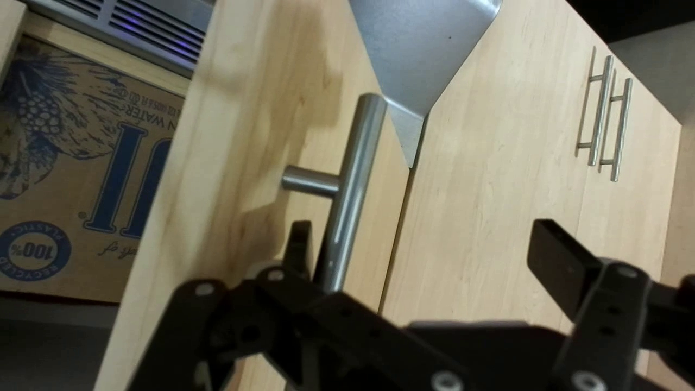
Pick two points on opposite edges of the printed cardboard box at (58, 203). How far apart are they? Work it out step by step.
True span ≈ 17.9 cm
Edge pixels: (30, 293), (102, 64)
Apparent span = √((102 - 30)² + (293 - 64)²) = 240 px
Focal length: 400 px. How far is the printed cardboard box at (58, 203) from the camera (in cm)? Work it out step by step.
Distance from the camera = focal length × true span / apparent span = 400 × 17.9 / 240 = 29.8 cm
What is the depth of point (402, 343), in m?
0.080
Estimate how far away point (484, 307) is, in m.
0.546
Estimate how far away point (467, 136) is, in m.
0.518
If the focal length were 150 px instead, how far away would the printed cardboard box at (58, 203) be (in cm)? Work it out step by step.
Distance from the camera = focal length × true span / apparent span = 150 × 17.9 / 240 = 11.2 cm
